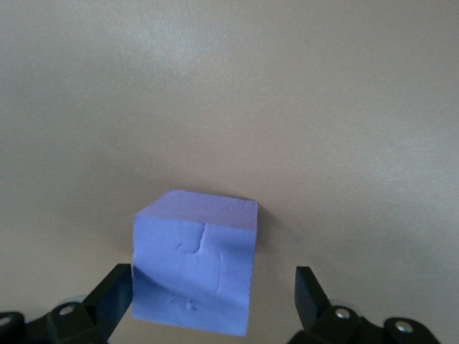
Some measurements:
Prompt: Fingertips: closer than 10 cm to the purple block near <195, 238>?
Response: yep

